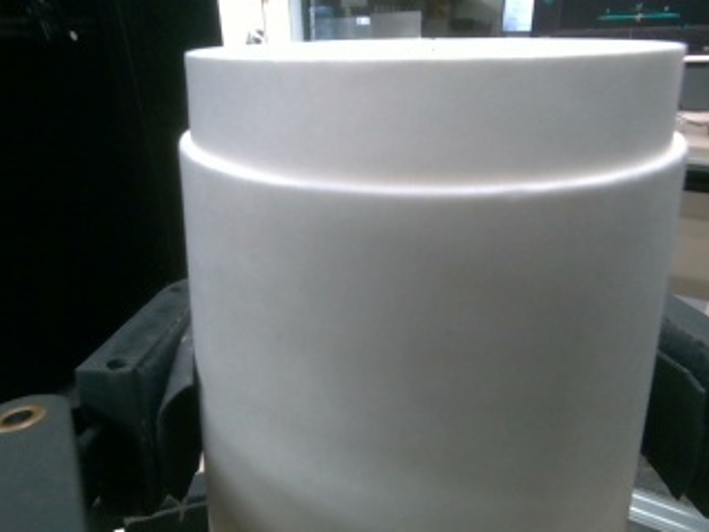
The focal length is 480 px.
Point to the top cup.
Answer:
(433,120)

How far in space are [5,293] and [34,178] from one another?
295 millimetres

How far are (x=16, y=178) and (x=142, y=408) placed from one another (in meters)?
1.358

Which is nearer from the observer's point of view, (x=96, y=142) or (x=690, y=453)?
(x=690, y=453)

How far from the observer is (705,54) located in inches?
53.35

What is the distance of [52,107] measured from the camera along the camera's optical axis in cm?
117.4

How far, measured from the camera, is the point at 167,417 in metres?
0.067

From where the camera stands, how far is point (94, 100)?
4.084 ft

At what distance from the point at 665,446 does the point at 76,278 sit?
1504 millimetres

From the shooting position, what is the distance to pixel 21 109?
1.127 m

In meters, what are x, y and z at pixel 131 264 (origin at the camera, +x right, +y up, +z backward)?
(-0.673, 0.003, -1.464)

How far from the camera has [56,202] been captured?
1242mm

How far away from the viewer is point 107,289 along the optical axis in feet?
4.661

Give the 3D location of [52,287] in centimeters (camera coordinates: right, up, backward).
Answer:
(-80.9, -5.6, -129.2)

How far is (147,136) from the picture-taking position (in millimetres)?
1271

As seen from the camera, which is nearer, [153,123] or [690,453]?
[690,453]

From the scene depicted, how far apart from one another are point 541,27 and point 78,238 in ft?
4.919

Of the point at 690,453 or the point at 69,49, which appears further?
the point at 69,49
